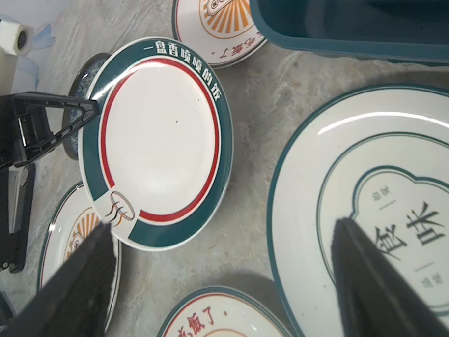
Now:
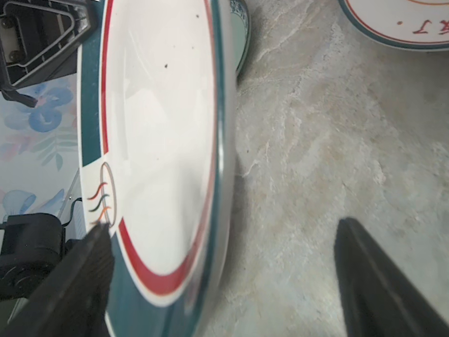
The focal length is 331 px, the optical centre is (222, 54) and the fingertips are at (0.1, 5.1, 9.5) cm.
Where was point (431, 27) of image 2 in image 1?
[228, 52]
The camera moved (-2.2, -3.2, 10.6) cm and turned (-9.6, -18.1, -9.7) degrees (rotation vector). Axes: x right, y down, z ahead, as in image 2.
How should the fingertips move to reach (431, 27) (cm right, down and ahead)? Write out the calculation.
In image 1: (228, 52)
Lens distortion: small
Without the rotation = (228, 52) rotated by (9.6, 18.1, 9.7) degrees = (343, 4)
Parallax in x = 343 - 431 = -88 px
Pixels from centre = 343 - 222 = 121 px
Depth = (focal length * move right - pixels from centre * move ahead) / parallax = (331 * (-2.2) - 121 * 10.6) / (-88) = (-728.2 - 1282.6) / (-88) = -2010.8 / (-88) = 22.8 cm
Right of the camera ~ 14.5 cm
Down from the camera ~ -1.7 cm
From the fingertips = (right, down, depth) - fingertips = (14.5, -1.7, 22.8) - (0.1, 5.1, 9.5) = (14.4, -6.8, 13.3) cm
Between the fingers? no
